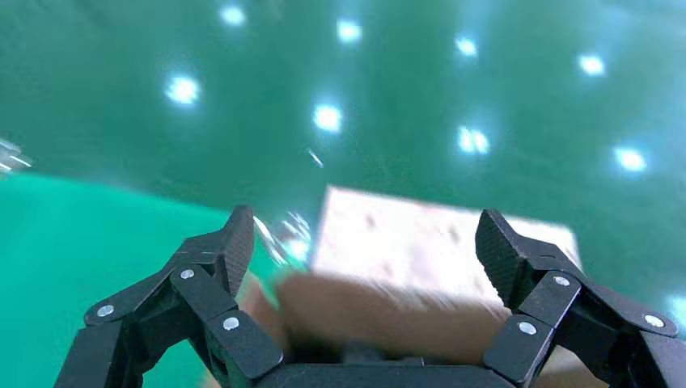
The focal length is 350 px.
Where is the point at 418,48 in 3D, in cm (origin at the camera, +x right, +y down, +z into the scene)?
(14.9, -30.3, 71.4)

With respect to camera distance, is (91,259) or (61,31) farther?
(61,31)

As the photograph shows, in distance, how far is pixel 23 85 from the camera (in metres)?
0.654

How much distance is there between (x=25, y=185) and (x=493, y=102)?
79.1 cm

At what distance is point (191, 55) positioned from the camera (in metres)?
0.699

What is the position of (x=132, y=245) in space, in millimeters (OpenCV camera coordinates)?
(-303, 67, 499)

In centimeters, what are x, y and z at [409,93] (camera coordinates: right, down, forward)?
(11.9, -19.4, 65.2)

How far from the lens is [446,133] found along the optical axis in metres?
0.610

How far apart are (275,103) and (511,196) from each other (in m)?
0.435

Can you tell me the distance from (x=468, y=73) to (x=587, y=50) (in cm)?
28.4

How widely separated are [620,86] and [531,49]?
180mm

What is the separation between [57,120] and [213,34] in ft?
1.081

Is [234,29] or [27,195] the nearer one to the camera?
[27,195]

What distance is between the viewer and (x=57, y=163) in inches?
22.50

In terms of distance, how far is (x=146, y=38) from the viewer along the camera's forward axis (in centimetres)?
71.9

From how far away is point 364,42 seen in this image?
0.728m

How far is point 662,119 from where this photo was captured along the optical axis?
2.097ft

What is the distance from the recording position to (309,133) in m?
0.612

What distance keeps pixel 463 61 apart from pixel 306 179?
40.8 centimetres

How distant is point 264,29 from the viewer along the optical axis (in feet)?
2.440
